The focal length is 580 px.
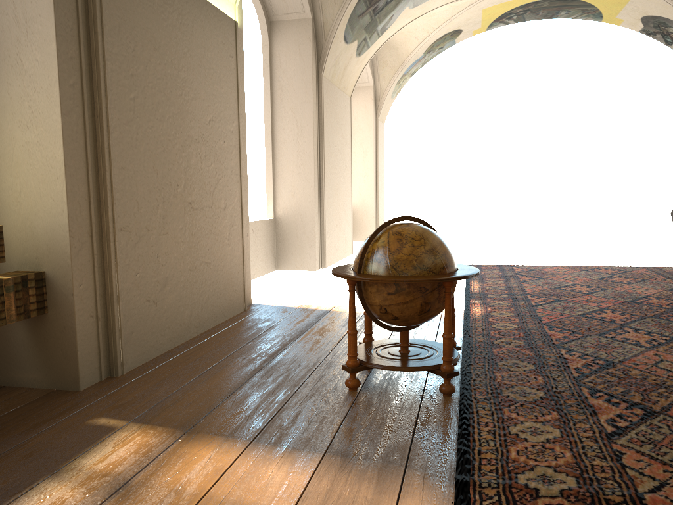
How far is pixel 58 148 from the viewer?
4.74 m

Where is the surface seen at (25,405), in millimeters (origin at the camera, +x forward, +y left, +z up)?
(4649, 2478, -1126)

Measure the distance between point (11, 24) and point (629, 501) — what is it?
5480mm

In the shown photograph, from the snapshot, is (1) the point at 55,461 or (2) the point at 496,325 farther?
(2) the point at 496,325

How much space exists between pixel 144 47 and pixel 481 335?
4.67 metres

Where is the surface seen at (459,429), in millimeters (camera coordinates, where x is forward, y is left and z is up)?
(3996, -841, -1135)

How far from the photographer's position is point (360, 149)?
1993cm

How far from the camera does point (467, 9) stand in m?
17.4

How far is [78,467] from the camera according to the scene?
3.57 meters

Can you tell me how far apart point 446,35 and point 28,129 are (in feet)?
55.1

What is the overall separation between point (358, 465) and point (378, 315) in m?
1.62

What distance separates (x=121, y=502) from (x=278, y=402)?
167 centimetres

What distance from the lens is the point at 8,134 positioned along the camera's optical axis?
15.8 ft

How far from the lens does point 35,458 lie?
12.1 feet

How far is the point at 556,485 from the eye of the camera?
320 centimetres

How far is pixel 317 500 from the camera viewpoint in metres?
3.15

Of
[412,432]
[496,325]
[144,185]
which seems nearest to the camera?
[412,432]

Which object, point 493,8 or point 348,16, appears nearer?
point 348,16

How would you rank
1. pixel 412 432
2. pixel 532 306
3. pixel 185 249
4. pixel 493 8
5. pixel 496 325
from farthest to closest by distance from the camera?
pixel 493 8 → pixel 532 306 → pixel 496 325 → pixel 185 249 → pixel 412 432

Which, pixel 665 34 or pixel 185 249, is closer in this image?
pixel 185 249

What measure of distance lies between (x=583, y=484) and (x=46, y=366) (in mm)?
4266

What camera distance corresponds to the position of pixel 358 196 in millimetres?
20149

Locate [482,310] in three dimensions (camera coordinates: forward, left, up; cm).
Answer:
(802, -200, -63)
